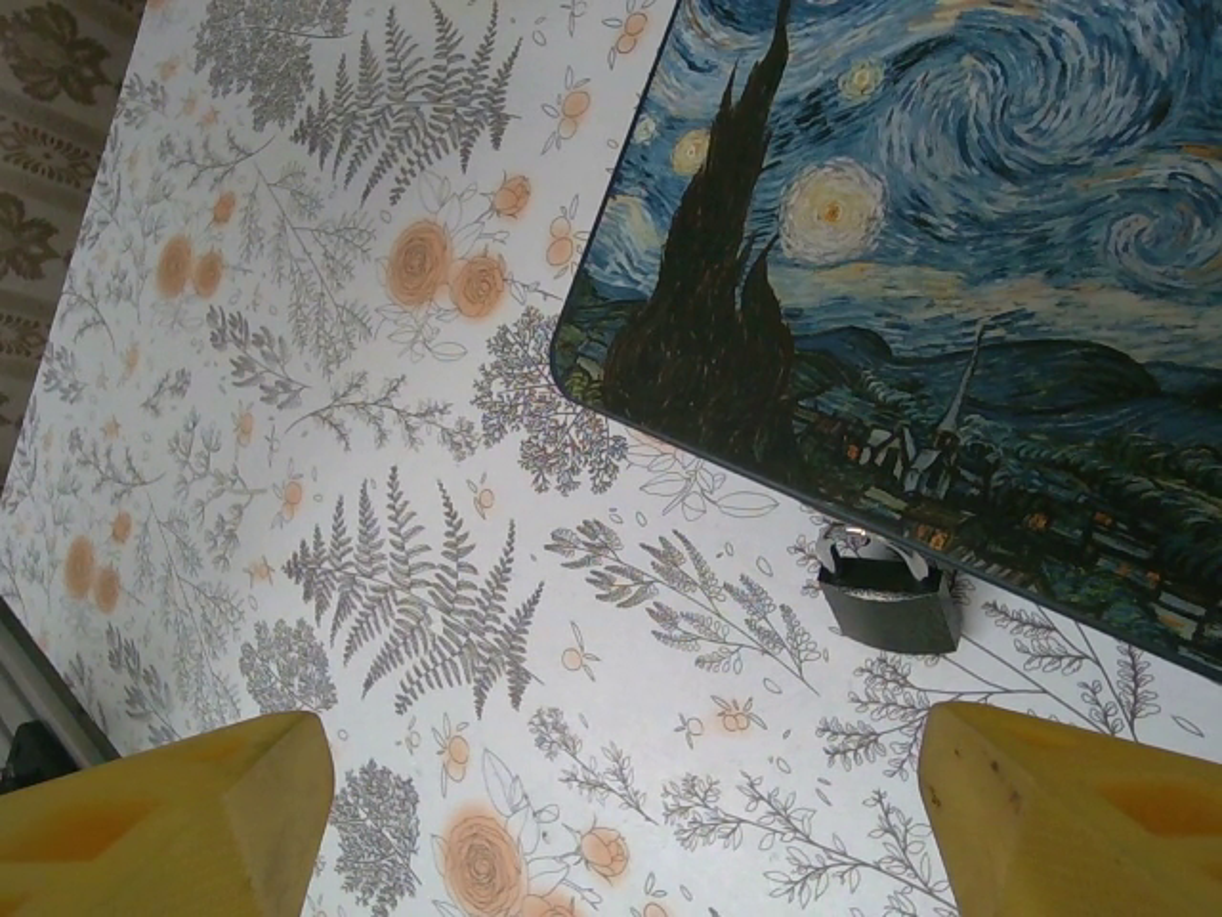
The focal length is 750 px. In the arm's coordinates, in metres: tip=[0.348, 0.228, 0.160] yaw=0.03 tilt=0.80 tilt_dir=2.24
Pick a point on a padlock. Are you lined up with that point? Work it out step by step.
Padlock: at (890, 595)
Spot straight below the gripper: (877, 655)
Error right in the picture ≈ 0.010 m
Error up in the picture ≈ 0.017 m
Picture right, in the arm's axes = (cos(yaw), sin(yaw)) = (cos(0.03), sin(0.03)) = (1.000, 0.030)
Picture up, in the arm's axes = (-sin(yaw), cos(yaw)) = (-0.030, 1.000)
Move = error right × picture right + error up × picture up = 0.010 × (1.000, 0.030) + 0.017 × (-0.030, 1.000) = (0.009, 0.017) m
Target = tip + move = (0.348, 0.228) + (0.009, 0.017) = (0.357, 0.245) m
Distance to move = √(0.009² + 0.017²) = 0.019 m
Lined up (within 0.02 m)? 0.019 < 0.02, so yes
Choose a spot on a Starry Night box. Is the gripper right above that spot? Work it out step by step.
Starry Night box: at (955, 249)
Spot straight below the gripper: (877, 655)
Error right in the picture ≈ 0.037 m
Error up in the picture ≈ 0.084 m
Picture right, in the arm's axes = (cos(yaw), sin(yaw)) = (cos(0.03), sin(0.03)) = (1.000, 0.030)
Picture up, in the arm's axes = (-sin(yaw), cos(yaw)) = (-0.030, 1.000)
Move = error right × picture right + error up × picture up = 0.037 × (1.000, 0.030) + 0.084 × (-0.030, 1.000) = (0.034, 0.085) m
Target = tip + move = (0.348, 0.228) + (0.034, 0.085) = (0.382, 0.313) m
Distance to move = √(0.034² + 0.085²) = 0.092 m
Lined up (within 0.02 m)? 0.092 ≥ 0.02, so no
